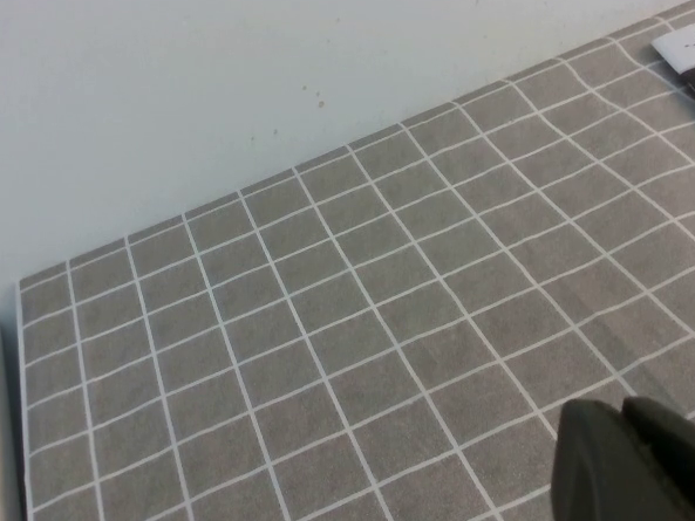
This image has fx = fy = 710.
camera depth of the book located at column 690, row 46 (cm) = 62.2
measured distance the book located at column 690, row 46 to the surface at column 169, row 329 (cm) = 49.7
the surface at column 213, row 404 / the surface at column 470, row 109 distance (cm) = 34.4
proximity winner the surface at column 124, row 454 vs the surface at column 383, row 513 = surface at column 383, row 513
